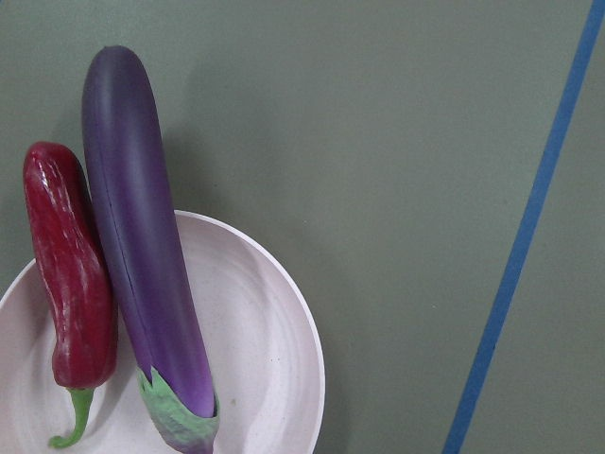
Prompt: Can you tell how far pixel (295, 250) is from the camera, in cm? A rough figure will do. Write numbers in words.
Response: twenty-nine centimetres

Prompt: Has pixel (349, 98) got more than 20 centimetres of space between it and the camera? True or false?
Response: true

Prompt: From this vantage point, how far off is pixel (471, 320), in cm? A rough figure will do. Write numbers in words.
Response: twenty-eight centimetres

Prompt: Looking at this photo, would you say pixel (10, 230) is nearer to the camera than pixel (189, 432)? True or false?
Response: false

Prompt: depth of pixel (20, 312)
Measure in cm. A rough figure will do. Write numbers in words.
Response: twenty-six centimetres

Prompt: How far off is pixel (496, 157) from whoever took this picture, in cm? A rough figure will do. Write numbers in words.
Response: twenty-nine centimetres

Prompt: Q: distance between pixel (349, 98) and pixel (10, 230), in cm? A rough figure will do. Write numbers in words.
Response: twenty-four centimetres

